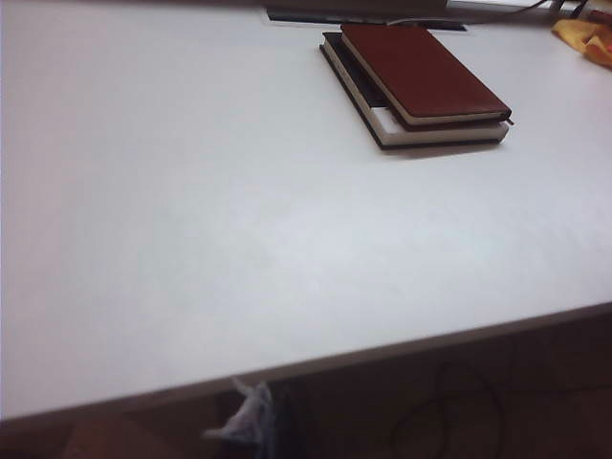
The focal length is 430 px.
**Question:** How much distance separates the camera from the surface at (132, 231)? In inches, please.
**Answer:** 14.5 in

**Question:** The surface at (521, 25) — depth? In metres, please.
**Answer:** 0.871 m

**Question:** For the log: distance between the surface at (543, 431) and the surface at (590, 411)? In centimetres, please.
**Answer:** 17.0 cm

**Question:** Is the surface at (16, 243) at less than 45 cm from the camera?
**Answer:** yes

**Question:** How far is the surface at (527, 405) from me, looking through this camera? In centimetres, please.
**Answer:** 112.9 cm

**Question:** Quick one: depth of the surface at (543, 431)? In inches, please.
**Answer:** 43.0 in

